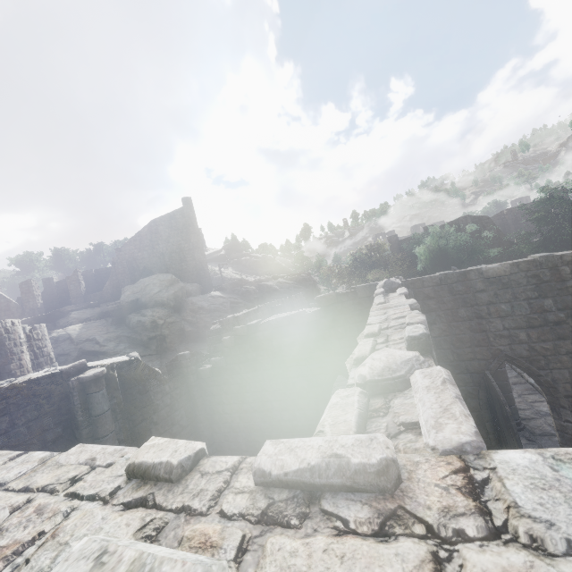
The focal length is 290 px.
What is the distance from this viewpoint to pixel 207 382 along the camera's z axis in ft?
42.0

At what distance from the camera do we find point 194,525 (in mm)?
1089

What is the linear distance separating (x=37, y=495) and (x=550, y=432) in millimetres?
15333

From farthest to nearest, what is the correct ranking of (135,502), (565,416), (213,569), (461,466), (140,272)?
1. (140,272)
2. (565,416)
3. (135,502)
4. (461,466)
5. (213,569)

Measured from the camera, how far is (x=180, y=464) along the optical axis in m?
1.41

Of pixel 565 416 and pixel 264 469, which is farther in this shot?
pixel 565 416

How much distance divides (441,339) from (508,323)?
1.87m

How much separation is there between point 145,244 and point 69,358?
53.8 feet

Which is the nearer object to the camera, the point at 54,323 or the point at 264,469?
the point at 264,469

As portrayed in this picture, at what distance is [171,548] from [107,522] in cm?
42

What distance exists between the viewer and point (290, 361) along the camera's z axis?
11.2m

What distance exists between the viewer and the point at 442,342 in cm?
925

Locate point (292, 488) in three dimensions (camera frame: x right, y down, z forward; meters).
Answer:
(0.03, 0.81, 1.15)

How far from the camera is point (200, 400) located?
1281cm

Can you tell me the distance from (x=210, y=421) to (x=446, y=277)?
36.9 feet

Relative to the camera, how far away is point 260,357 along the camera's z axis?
38.4 feet

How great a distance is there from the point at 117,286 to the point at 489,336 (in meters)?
37.7

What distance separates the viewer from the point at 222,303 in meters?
31.6

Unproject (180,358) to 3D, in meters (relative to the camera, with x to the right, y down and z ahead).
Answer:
(-4.70, 3.26, 12.80)

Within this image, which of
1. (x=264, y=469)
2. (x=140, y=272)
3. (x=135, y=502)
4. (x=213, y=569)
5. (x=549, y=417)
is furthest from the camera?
(x=140, y=272)

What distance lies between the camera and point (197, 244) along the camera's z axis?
37719 mm

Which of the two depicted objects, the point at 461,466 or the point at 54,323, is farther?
the point at 54,323

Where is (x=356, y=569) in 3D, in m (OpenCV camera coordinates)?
(0.19, 0.78, 0.79)
